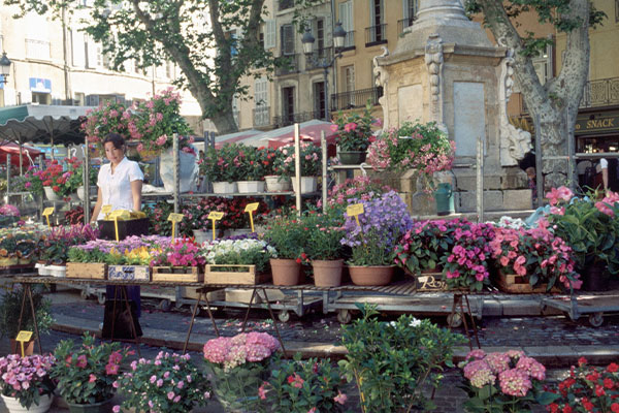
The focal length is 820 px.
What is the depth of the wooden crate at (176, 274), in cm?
573.0
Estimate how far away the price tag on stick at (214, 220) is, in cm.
669.7
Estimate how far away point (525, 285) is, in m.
4.918
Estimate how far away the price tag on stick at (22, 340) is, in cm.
616.8
